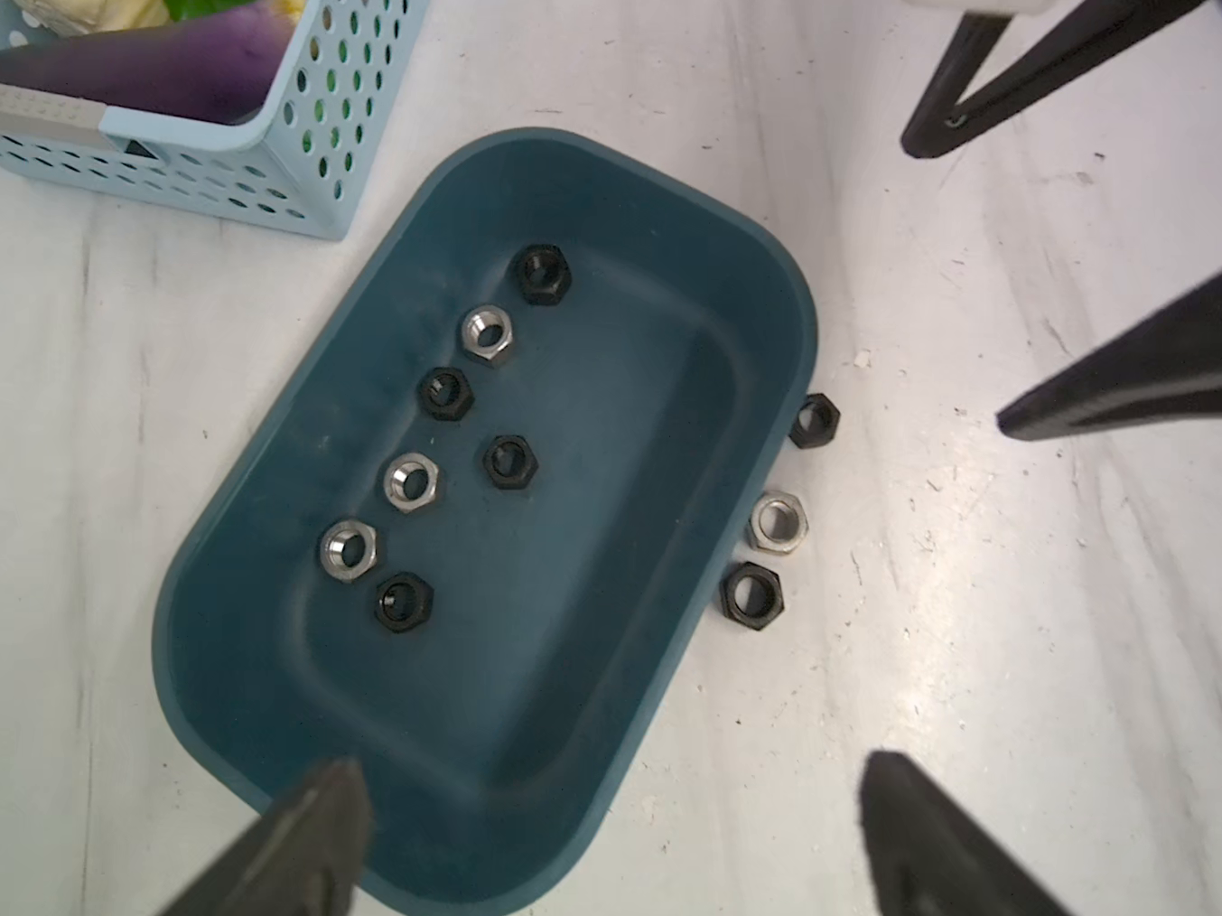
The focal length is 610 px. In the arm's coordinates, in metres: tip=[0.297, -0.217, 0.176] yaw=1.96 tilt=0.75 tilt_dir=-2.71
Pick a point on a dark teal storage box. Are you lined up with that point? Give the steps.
Dark teal storage box: pixel (543, 696)
Going straight down, the gripper lands at: (599, 678)
Gap right in the picture ≈ -0.022 m
Gap up in the picture ≈ -0.006 m
Picture right, in the arm's axes = (cos(yaw), sin(yaw)) = (cos(1.96), sin(1.96)) = (-0.379, 0.925)
Picture up, in the arm's axes = (-sin(yaw), cos(yaw)) = (-0.925, -0.379)
Move = gap right × picture right + gap up × picture up = -0.022 × (-0.379, 0.925) + (-0.006) × (-0.925, -0.379) = (0.014, -0.018) m
Target = tip + move = (0.297, -0.217) + (0.014, -0.018) = (0.311, -0.235) m
Distance to move = √(0.014² + (-0.018)²) = 0.023 m
Lined up (within 0.02 m)? 0.023 ≥ 0.02, so no
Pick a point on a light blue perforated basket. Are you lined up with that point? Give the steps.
Light blue perforated basket: pixel (73, 131)
Going straight down, the gripper lands at: (599, 678)
Gap right in the picture ≈ -0.194 m
Gap up in the picture ≈ 0.188 m
Picture right, in the arm's axes = (cos(yaw), sin(yaw)) = (cos(1.96), sin(1.96)) = (-0.379, 0.925)
Picture up, in the arm's axes = (-sin(yaw), cos(yaw)) = (-0.925, -0.379)
Move = gap right × picture right + gap up × picture up = -0.194 × (-0.379, 0.925) + 0.188 × (-0.925, -0.379) = (-0.100, -0.251) m
Target = tip + move = (0.297, -0.217) + (-0.100, -0.251) = (0.197, -0.468) m
Distance to move = √((-0.100)² + (-0.251)²) = 0.270 m
Lined up (within 0.02 m)? 0.270 ≥ 0.02, so no
